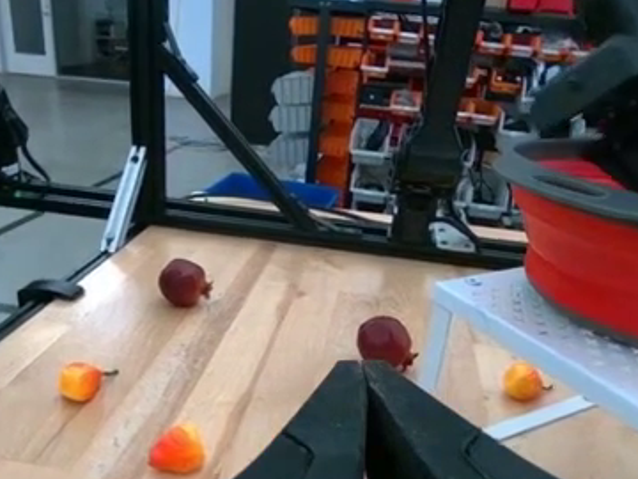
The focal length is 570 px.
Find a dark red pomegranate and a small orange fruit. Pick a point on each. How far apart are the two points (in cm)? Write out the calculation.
Dark red pomegranate: pixel (183, 282), depth ≈ 57.4 cm
Small orange fruit: pixel (525, 387), depth ≈ 47.4 cm
Difference across the image ≈ 31.7 cm
Depth difference = 57.4 - 47.4 = 10.0 cm
Distance = √(difference across the image² + depth difference²) = √(31.7² + 10.0²) = 33.2 cm
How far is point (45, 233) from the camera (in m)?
2.999
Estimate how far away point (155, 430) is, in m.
0.409
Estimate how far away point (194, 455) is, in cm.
37.1
